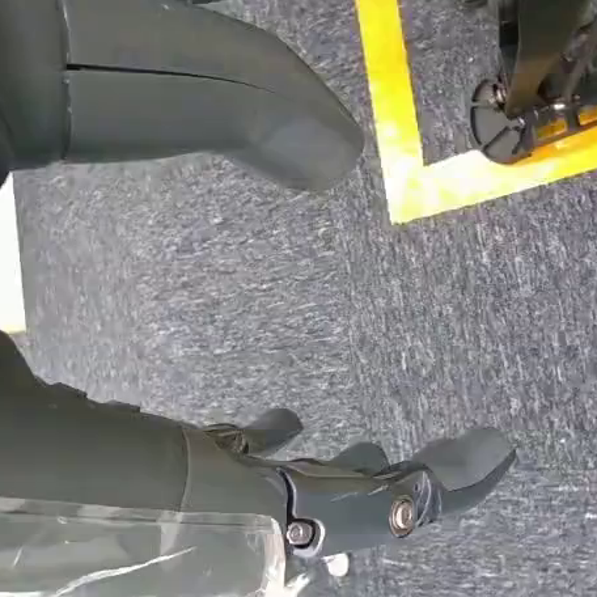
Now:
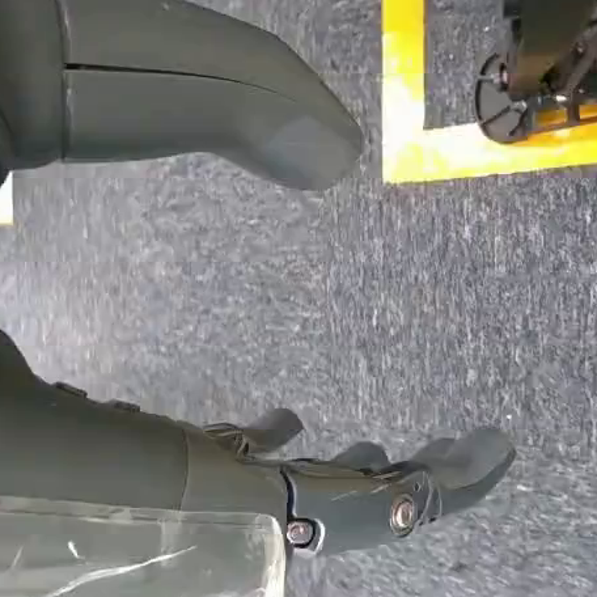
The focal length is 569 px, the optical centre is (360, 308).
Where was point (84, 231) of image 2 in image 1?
[97, 324]
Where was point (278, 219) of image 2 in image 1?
[290, 278]
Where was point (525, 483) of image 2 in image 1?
[594, 510]
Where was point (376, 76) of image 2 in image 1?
[368, 123]
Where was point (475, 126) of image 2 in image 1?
[476, 152]
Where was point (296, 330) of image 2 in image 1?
[324, 388]
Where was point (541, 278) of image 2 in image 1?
[570, 290]
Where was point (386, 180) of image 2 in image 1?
[394, 220]
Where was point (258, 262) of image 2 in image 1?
[276, 325]
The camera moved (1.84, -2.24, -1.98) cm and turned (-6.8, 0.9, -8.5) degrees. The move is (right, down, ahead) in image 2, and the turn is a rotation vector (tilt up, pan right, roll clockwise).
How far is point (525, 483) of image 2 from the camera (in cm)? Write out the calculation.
Same point in image 1: (594, 510)
Lens distortion: small
Without the rotation = (594, 510) rotated by (6.8, -0.9, 8.5) degrees = (549, 466)
Disparity in x = 549 - 525 = 24 px
Pixels from centre = 549 - 360 = 189 px
Depth = (focal length * move right - pixels from centre * move ahead) / disparity = (569 * 1.84 - 189 * (-1.98)) / 24 = (1046.96 - (-374.22)) / 24 = 1421.18 / 24 = 59.2 cm
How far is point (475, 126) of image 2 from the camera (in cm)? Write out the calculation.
Same point in image 1: (476, 152)
Lens distortion: small
Without the rotation = (476, 152) rotated by (6.8, -0.9, 8.5) degrees = (499, 97)
Disparity in y = 97 - 126 = -29 px
Pixels from centre = 97 - 308 = -211 px
Depth = (focal length * move down - pixels from centre * move ahead) / disparity = (569 * (-2.24) - (-211) * (-1.98)) / (-29) = (-1274.56 - 417.78) / (-29) = -1692.34 / (-29) = 58.4 cm
